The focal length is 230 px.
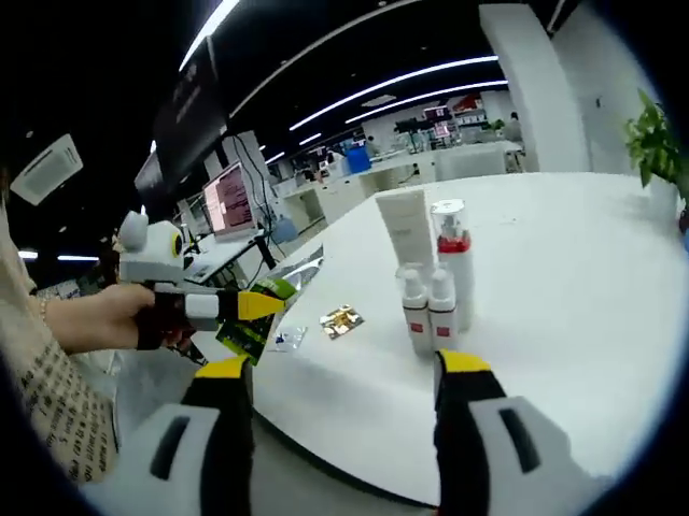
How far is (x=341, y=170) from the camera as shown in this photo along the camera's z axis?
2.929 m

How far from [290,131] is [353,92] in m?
1.960

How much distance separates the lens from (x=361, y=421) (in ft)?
0.656

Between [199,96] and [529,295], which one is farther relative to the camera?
[199,96]

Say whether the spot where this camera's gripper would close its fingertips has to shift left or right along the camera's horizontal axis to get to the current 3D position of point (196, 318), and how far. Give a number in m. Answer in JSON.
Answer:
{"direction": "left", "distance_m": 0.137}

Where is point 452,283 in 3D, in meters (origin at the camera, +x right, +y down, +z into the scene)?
(0.107, 0.026, 0.201)

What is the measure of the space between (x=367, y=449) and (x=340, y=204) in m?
2.976

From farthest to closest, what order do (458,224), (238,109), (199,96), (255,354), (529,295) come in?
1. (238,109)
2. (199,96)
3. (529,295)
4. (458,224)
5. (255,354)

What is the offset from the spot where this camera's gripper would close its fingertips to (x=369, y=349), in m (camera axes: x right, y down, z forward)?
(0.027, 0.076, 0.169)

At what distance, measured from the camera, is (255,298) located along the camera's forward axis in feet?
0.603

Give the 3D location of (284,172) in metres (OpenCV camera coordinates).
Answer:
(-1.481, -2.156, 5.365)

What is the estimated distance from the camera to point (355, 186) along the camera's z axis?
2.719 metres

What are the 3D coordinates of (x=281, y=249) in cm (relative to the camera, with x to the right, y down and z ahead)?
(-96.9, -10.8, 349.0)

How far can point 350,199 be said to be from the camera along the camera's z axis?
2.858 metres

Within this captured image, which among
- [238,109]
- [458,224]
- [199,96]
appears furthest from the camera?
[238,109]

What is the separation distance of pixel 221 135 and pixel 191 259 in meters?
0.503

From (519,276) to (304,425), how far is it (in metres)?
0.388

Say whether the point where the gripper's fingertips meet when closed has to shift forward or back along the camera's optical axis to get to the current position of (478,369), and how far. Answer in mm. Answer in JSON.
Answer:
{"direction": "back", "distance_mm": 48}

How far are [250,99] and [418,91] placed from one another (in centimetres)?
403.2

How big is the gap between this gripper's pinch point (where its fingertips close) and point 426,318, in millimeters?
123

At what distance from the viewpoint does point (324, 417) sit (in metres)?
0.218

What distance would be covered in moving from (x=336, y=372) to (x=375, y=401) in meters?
0.076

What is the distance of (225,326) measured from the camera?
18.1cm

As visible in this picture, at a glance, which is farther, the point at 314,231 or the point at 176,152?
the point at 314,231

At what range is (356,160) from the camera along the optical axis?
281.9cm

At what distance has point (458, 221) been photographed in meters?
0.215

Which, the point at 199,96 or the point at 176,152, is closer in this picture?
the point at 199,96
